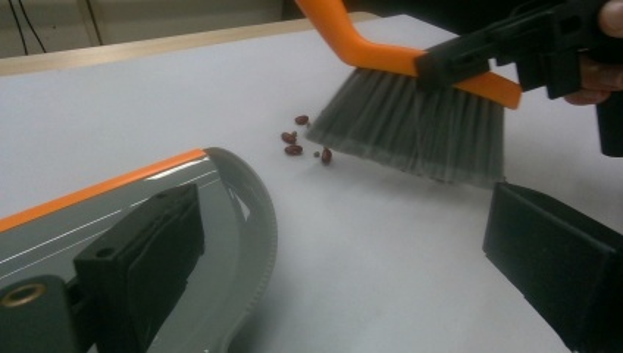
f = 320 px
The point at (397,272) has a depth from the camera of 192 mm.
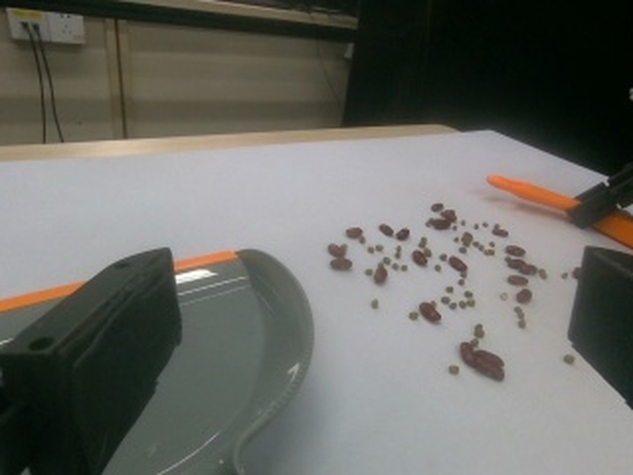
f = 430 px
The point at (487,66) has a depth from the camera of 1170 mm.
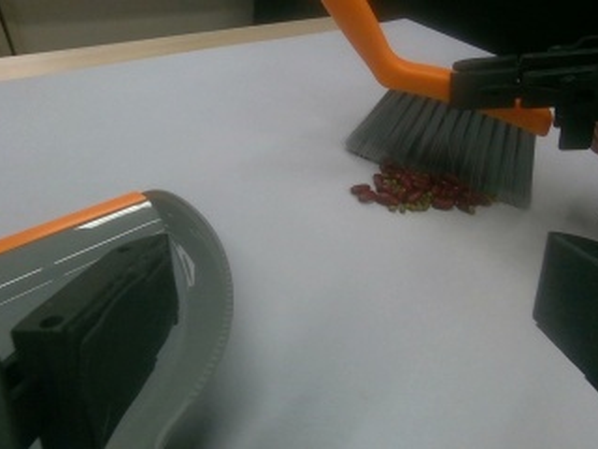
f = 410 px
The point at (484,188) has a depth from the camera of 304 mm.
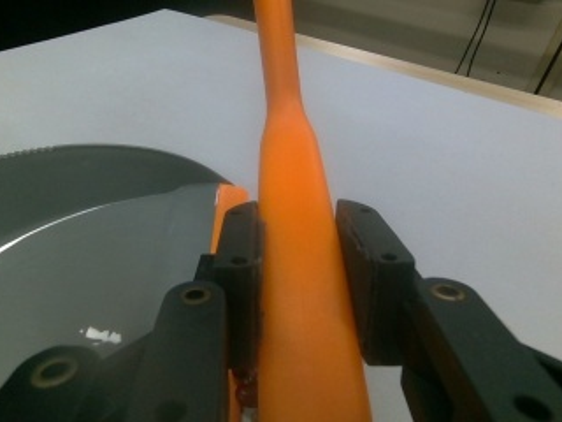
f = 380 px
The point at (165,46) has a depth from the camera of 396 mm.
